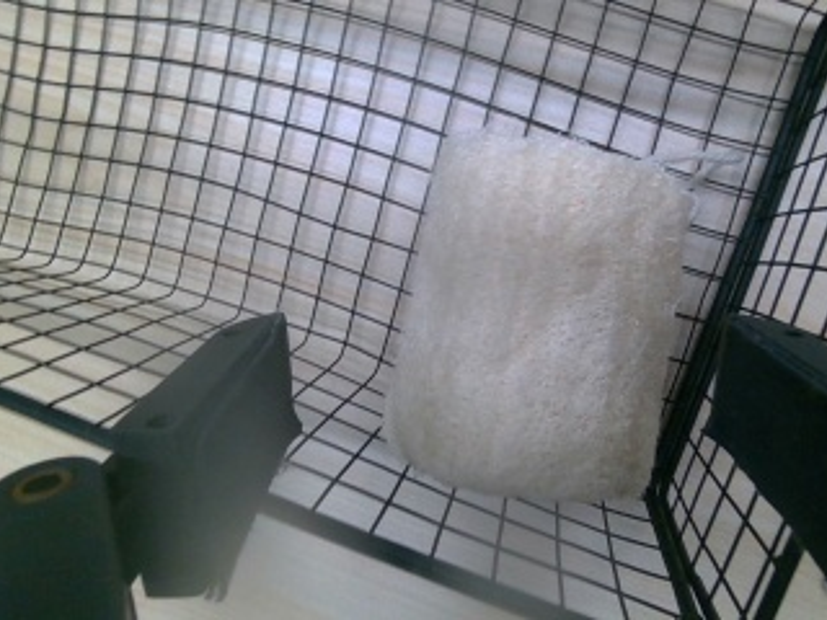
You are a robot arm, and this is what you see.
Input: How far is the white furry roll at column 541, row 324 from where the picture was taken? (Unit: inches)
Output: Estimated at 4.5 inches.
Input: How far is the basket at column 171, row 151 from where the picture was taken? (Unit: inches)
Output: Estimated at 7.7 inches.
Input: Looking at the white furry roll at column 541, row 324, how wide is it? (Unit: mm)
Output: Looks like 57 millimeters.
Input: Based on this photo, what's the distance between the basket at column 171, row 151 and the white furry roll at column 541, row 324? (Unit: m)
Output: I'd say 0.154 meters.
